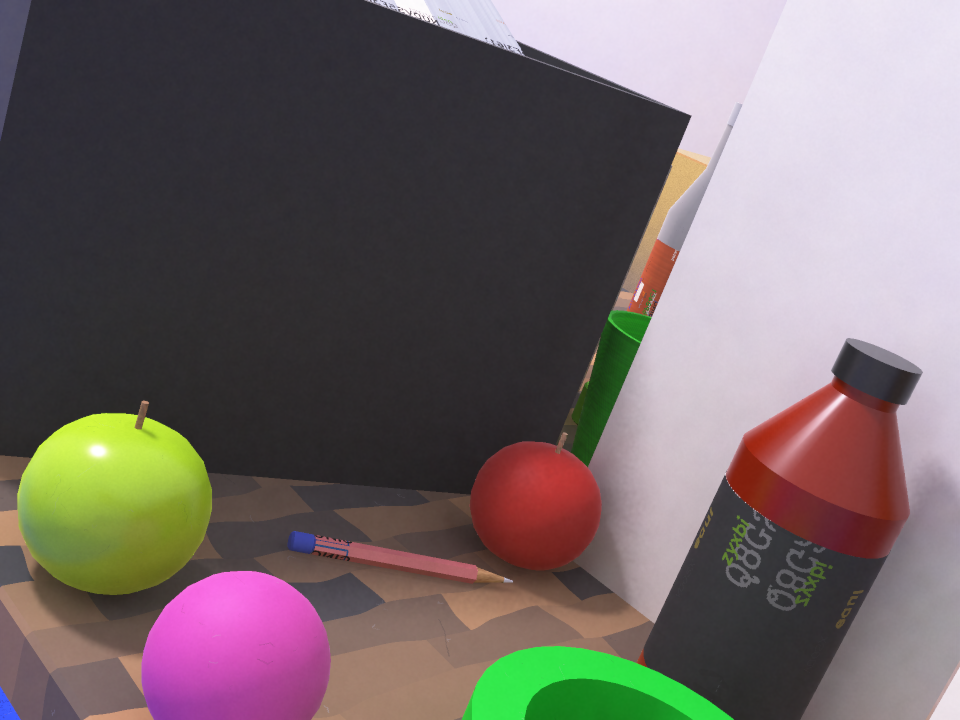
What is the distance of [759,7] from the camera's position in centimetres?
273.5

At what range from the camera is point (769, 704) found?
42.4 centimetres

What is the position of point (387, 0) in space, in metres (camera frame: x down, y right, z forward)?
(-0.182, -0.047, 0.559)

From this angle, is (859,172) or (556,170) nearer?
(859,172)

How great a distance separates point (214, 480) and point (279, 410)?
43 mm

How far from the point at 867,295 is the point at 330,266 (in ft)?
0.750

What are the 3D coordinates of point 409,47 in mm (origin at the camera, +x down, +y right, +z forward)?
(-130, -29, 458)

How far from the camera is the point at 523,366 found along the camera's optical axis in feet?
1.839

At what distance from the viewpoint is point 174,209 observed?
1.456 feet

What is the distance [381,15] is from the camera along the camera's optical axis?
1.467ft

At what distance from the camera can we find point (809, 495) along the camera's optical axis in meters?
0.400

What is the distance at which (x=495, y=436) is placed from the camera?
1.878 feet

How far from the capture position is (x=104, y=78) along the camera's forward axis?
1.346 ft

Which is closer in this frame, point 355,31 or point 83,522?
point 83,522

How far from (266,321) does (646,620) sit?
226 mm

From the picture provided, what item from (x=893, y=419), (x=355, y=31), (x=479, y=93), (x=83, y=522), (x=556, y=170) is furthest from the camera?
(x=556, y=170)

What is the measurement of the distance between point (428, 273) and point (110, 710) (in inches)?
9.55
